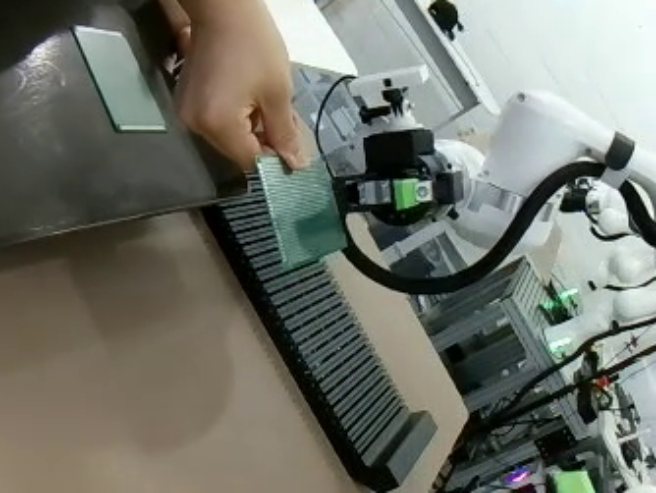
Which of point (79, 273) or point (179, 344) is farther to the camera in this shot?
point (179, 344)

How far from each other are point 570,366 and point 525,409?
0.25m

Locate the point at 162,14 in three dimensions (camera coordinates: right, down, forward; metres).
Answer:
(-0.192, -0.272, 0.788)

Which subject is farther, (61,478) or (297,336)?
(297,336)

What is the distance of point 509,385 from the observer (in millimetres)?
2569

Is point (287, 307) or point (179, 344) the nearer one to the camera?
point (179, 344)

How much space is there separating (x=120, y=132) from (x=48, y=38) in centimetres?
11.5

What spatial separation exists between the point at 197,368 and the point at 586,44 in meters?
3.81

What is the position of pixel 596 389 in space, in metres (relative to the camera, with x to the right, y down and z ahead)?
(1.027, 0.536, 2.555)

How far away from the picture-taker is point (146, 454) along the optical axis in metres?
0.54

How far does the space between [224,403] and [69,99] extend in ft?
1.03

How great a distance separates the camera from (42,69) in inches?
23.09

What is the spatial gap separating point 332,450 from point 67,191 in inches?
15.78

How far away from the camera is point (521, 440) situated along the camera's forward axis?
2649mm

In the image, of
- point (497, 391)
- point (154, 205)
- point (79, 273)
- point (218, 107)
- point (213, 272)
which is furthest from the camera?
point (497, 391)

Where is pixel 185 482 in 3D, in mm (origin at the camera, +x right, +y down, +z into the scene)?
(-118, 193, 556)

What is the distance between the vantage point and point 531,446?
2.65 m

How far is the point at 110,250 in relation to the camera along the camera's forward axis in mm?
628

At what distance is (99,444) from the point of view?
50.1cm

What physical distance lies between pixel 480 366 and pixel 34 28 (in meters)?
2.40

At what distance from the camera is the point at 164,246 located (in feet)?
2.29

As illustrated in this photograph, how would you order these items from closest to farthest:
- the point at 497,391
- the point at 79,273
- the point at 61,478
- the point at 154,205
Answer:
the point at 61,478 → the point at 79,273 → the point at 154,205 → the point at 497,391

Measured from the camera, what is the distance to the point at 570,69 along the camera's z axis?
390.5 centimetres
